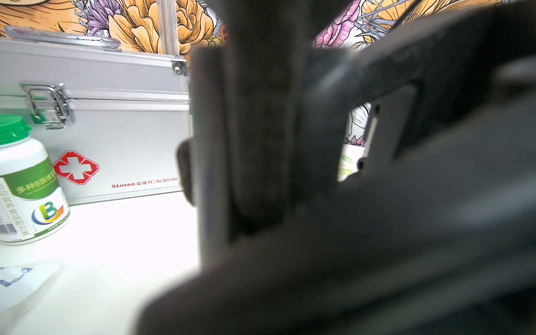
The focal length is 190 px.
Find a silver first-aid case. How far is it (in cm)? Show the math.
Location: (101, 100)
Edge pixels: (91, 46), (99, 200)
Span in pixels = √((99 − 91)² + (200 − 46)²) = 154 px
Real span ≈ 16.4 cm
Depth = focal length × real span / span in pixels = 190 × 16.4 / 154 = 20.2 cm
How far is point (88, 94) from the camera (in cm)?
19.1
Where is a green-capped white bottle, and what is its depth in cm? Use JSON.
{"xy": [40, 217], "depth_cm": 18.1}
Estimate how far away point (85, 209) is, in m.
0.23
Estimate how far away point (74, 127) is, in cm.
19.7
